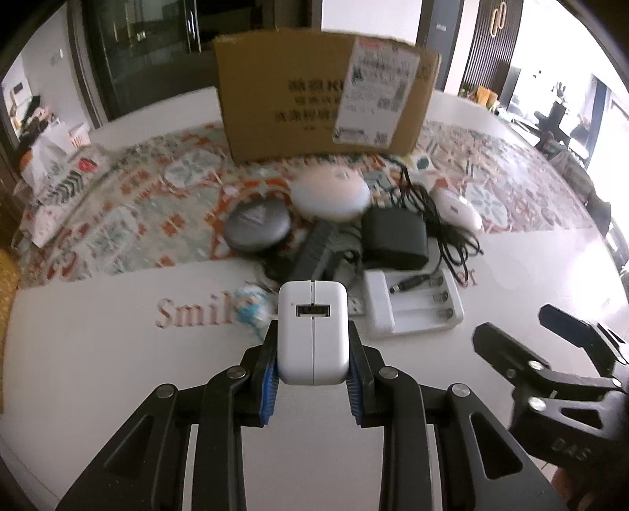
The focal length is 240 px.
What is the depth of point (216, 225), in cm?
21.2
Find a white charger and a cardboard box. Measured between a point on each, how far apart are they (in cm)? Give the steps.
White charger: pixel (313, 336), depth ≈ 8.9 cm
Cardboard box: pixel (295, 92), depth ≈ 19.4 cm
Gap across the image ≈ 19.9 cm
Depth gap = 19.4 - 8.9 = 10.5 cm
Straight-line distance = √(gap across the image² + depth gap²) = √(19.9² + 10.5²) = 22.5 cm
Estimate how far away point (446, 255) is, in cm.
18.1
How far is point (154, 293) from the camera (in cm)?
17.3
